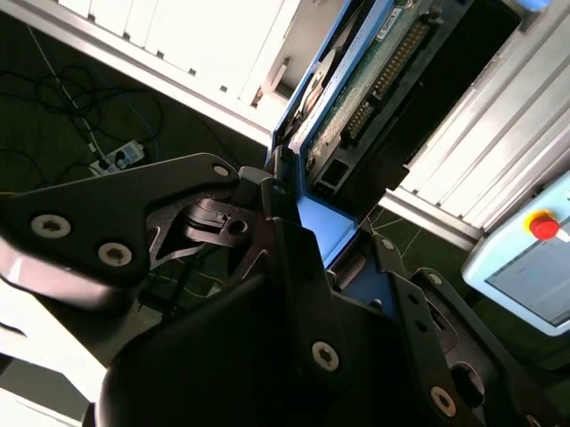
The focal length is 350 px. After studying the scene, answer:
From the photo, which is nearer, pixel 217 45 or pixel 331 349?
pixel 331 349

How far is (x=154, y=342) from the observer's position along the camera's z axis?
61 mm

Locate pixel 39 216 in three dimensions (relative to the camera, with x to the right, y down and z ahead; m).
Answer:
(-0.047, 0.001, 0.067)

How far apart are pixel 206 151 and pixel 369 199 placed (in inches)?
50.52

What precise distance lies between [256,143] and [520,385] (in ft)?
4.218

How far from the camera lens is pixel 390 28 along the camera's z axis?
0.121m

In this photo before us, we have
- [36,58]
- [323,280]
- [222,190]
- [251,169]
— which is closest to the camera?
[323,280]

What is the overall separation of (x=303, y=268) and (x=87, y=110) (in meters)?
1.459

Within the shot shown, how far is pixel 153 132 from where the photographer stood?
1.320m

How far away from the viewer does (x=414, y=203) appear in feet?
1.574

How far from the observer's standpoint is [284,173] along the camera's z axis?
0.461ft

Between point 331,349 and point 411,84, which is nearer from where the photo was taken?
point 331,349

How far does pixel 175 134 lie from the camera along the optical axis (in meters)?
1.323

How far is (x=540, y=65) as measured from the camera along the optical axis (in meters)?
0.384

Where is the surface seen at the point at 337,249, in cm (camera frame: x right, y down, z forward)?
(2.1, 1.5, 13.6)

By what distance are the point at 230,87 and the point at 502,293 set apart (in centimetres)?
47.3

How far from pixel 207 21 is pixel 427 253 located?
4.740 ft

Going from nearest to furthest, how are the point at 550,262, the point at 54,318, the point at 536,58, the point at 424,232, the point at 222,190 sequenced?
the point at 54,318
the point at 222,190
the point at 536,58
the point at 550,262
the point at 424,232

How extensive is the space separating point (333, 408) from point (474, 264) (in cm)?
49.4

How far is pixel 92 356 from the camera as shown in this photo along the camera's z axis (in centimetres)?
6.1

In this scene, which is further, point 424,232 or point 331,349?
point 424,232

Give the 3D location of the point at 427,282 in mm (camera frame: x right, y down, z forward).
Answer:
(49, 24, 120)

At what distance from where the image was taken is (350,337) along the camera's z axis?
8.2 centimetres
